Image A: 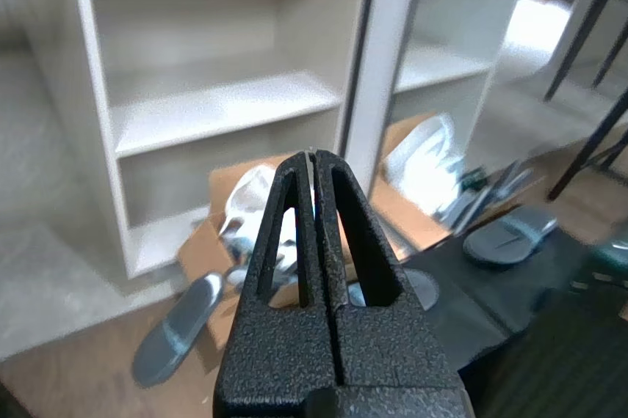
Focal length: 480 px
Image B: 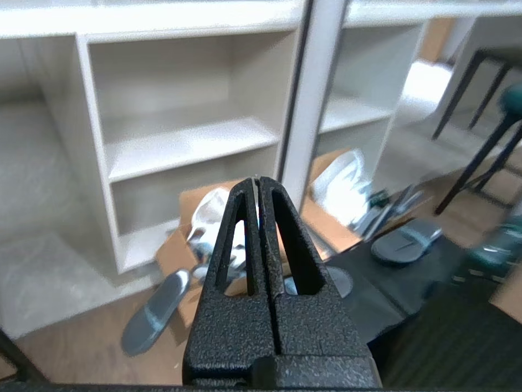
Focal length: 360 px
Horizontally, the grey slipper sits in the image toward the left.
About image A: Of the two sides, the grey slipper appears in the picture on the left.
